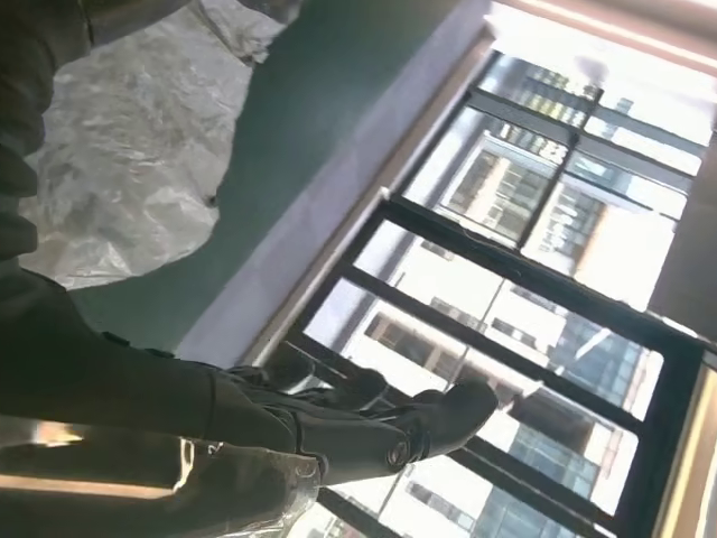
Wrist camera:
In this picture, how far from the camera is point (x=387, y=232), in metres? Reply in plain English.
In this image, the depth of point (x=387, y=232) is roughly 3.22 m.

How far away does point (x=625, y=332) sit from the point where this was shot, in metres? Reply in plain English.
The camera sees point (x=625, y=332) at a depth of 2.86 m.

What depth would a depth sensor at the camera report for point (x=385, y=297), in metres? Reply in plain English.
The camera sees point (x=385, y=297) at a depth of 3.03 m.

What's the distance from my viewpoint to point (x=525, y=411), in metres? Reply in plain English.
Point (x=525, y=411) lies at roughly 2.71 m from the camera.

